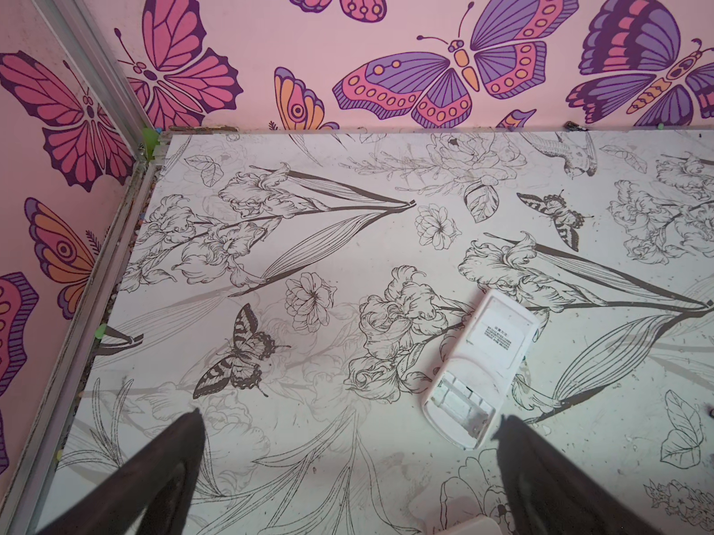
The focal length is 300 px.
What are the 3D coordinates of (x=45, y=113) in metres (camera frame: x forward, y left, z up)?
(0.307, 0.333, 0.154)

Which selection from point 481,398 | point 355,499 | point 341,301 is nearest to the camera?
point 355,499

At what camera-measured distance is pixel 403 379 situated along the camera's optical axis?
28.7 cm

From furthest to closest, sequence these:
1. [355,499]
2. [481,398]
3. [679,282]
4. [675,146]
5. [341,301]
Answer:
[675,146] > [679,282] > [341,301] > [481,398] > [355,499]

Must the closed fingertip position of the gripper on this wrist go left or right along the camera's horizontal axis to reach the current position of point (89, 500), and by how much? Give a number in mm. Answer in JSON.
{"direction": "left", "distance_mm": 53}

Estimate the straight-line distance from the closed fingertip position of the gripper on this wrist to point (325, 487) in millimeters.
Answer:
189

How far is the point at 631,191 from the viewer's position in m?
0.422

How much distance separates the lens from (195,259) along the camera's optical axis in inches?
13.08

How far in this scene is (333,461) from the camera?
0.252 m

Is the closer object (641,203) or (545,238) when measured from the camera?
(545,238)

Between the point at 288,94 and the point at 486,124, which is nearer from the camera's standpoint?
the point at 288,94

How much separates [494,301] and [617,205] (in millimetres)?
253

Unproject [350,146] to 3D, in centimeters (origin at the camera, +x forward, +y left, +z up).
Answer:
(43.5, 1.1, 16.5)

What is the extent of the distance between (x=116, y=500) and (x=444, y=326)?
0.288 m

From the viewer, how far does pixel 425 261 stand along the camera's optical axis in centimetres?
35.0

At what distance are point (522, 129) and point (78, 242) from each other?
653 mm

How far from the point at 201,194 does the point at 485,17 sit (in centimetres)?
41.6

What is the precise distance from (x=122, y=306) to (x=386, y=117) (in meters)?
0.424

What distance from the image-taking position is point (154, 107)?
42.8 centimetres

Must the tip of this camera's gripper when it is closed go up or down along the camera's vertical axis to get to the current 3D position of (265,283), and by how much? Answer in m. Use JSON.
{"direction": "up", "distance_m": 0.033}

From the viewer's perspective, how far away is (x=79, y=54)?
339 mm

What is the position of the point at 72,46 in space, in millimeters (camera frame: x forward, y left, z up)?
(332, 328, 240)

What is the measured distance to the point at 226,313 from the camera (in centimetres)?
30.6

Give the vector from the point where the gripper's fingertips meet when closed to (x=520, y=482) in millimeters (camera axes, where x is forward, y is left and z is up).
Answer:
(-10, -49, -6)

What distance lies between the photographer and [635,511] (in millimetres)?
249

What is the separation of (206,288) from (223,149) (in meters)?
0.206

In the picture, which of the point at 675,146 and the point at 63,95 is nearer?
the point at 63,95
